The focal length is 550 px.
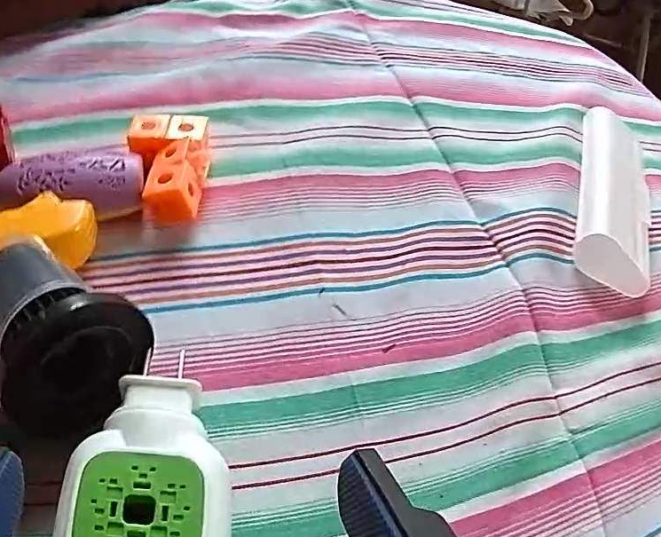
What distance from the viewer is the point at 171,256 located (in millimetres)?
236

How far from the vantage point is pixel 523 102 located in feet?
1.265

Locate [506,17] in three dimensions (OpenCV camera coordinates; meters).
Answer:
(0.191, -0.248, 0.492)

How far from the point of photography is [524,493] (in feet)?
0.649

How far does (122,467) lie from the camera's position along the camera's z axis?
0.136m

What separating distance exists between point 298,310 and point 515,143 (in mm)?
208

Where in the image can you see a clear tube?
[611,198]

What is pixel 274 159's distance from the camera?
0.950 feet

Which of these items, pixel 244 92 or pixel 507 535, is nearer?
pixel 507 535

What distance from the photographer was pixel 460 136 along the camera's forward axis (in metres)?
0.337

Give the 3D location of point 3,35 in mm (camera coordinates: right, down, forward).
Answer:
(-226, -179, 323)

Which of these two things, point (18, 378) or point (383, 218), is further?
point (383, 218)

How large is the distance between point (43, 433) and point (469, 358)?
6.95 inches

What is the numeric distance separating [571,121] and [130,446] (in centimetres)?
38.0

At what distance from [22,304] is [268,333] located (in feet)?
0.329

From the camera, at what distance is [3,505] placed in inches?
3.42

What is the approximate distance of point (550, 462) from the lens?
0.209m

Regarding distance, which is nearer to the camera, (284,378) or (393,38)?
(284,378)

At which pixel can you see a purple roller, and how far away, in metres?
[68, 176], 0.222 metres
